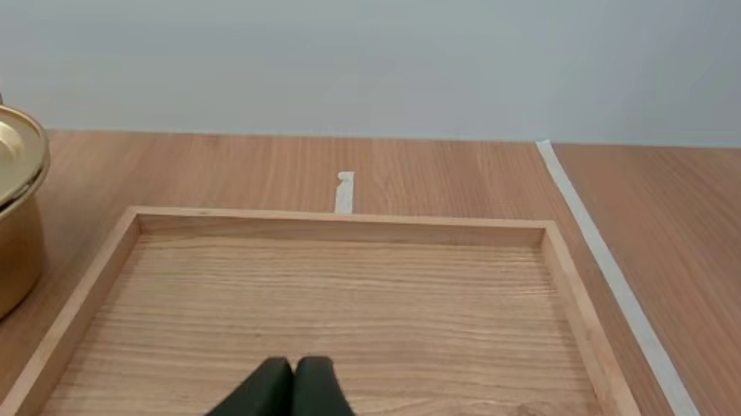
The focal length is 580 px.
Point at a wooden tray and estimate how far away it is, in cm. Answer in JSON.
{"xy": [457, 326], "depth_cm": 29.5}
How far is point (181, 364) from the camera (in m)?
0.27
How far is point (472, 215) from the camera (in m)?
0.39
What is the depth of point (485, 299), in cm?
31.1
